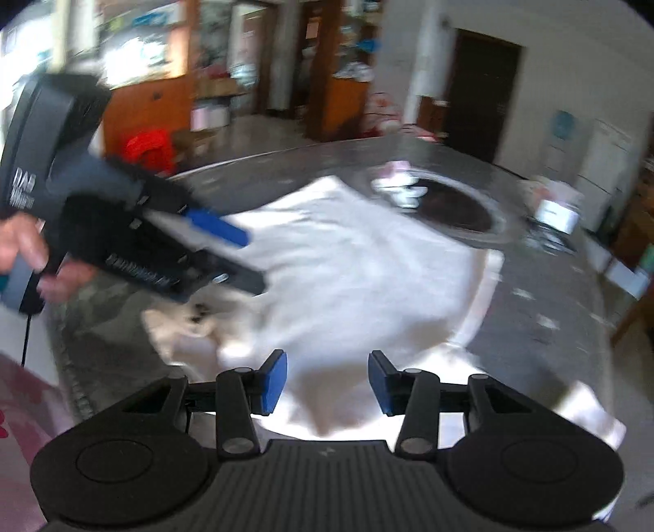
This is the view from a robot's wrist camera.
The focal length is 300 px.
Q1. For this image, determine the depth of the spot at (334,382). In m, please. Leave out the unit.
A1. 0.200

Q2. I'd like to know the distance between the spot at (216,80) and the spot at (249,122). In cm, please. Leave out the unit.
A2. 92.9

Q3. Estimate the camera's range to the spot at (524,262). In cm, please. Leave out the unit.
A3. 38.8

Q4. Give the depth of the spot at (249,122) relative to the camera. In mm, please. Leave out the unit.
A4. 4011

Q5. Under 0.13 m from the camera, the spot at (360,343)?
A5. No

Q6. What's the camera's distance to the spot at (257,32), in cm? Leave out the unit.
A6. 363.7

